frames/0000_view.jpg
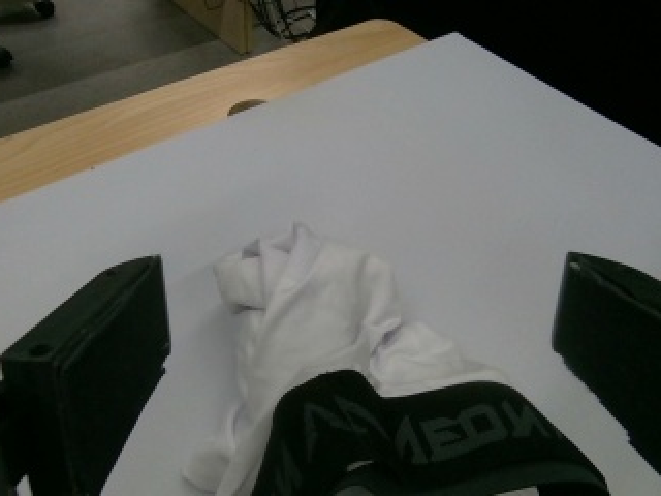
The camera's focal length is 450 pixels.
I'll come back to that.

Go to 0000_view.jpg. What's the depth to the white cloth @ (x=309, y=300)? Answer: approximately 18.0 cm
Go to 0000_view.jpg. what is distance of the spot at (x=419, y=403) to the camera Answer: approximately 17.6 cm
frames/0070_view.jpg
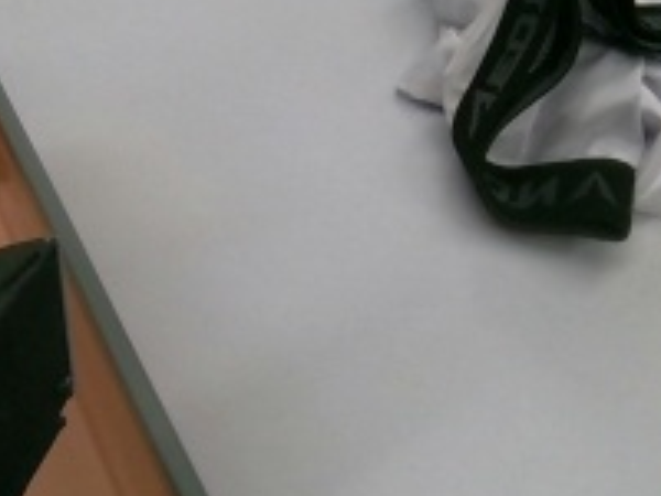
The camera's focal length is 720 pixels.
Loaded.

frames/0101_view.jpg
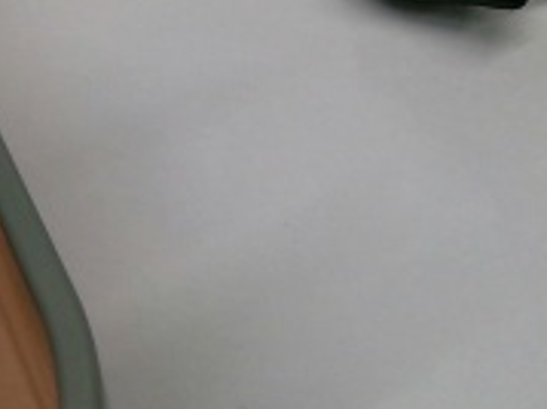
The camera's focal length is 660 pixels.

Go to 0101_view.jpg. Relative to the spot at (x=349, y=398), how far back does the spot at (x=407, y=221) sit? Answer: approximately 3.1 cm
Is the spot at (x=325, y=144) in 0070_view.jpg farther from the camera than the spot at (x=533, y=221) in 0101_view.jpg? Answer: yes
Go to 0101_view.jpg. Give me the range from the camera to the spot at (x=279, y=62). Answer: approximately 22.4 cm
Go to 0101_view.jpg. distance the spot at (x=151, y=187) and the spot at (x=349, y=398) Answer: approximately 7.8 cm
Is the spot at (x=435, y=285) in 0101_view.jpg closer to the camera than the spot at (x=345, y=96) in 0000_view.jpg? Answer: yes
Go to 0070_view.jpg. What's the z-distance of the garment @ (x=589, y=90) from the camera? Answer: approximately 28.1 cm
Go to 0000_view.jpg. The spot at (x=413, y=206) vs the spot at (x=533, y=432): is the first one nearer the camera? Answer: no
